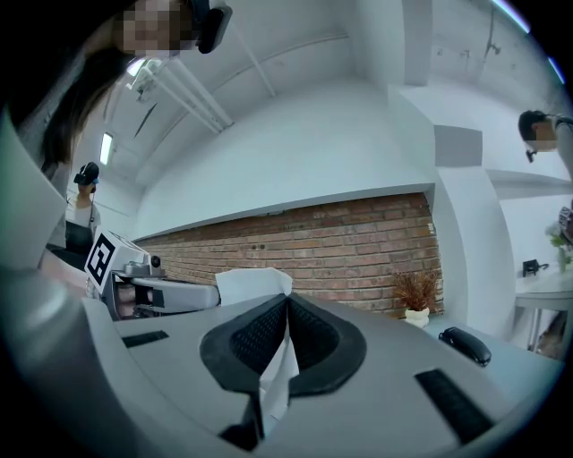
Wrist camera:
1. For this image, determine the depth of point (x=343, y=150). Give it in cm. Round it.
~74 cm
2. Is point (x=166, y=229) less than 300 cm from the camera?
yes
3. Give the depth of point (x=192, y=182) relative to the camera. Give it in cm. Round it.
~138 cm
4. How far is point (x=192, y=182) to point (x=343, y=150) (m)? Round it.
~1.63 m
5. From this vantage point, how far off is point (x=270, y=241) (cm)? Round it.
~90 cm
